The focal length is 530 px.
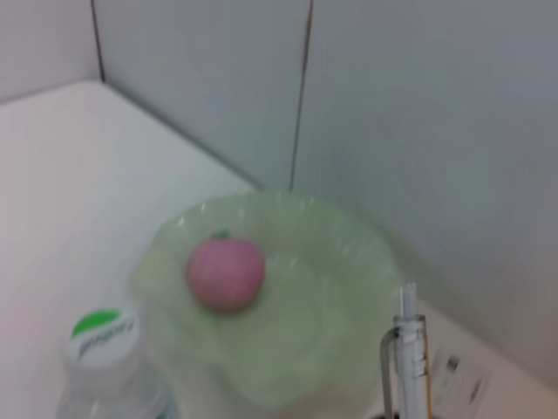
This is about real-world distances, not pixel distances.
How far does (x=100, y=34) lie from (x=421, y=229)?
548 millimetres

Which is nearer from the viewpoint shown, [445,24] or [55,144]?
[445,24]

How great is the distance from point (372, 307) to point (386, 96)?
17.6cm

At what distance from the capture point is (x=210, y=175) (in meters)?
0.63

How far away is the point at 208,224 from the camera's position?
1.609 ft

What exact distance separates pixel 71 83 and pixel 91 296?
0.43 meters

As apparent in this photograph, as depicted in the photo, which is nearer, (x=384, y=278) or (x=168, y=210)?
(x=384, y=278)

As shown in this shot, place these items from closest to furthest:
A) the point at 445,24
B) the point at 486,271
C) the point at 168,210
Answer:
1. the point at 445,24
2. the point at 486,271
3. the point at 168,210

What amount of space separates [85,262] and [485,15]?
393mm

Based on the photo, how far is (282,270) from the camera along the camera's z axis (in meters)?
0.50

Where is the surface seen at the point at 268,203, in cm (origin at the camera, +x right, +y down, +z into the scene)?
(-1.6, -0.6, 51.0)

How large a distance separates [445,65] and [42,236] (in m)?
0.40

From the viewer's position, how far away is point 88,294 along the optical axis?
46.9 cm

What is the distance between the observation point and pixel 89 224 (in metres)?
0.54

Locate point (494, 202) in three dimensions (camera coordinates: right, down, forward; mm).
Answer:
(155, -6, 393)

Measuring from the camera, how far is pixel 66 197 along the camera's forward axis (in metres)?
0.57

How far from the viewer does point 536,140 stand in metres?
0.35

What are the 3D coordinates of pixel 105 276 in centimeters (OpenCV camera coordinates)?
(-16.5, 6.0, 48.8)

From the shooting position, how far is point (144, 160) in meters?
0.64

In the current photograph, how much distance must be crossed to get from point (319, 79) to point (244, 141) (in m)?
0.15

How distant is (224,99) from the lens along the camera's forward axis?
59.1 cm

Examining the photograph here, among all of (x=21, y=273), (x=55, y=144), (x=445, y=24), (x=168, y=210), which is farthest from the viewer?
(x=55, y=144)

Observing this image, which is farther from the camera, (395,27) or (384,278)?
(384,278)
